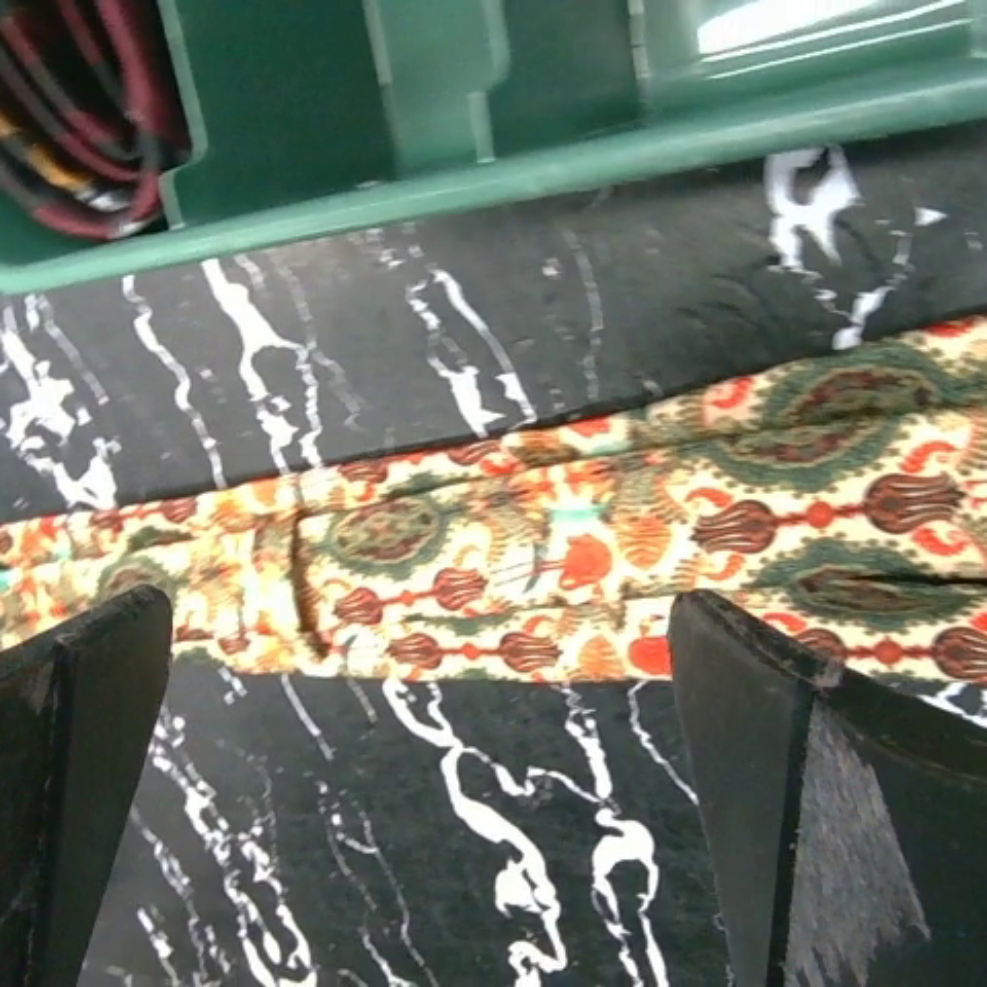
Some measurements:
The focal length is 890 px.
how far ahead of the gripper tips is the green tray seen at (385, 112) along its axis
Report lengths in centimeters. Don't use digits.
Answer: twelve centimetres
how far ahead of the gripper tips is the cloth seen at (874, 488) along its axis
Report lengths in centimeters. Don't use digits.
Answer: three centimetres
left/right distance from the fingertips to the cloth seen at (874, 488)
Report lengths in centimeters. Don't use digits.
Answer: right nine centimetres
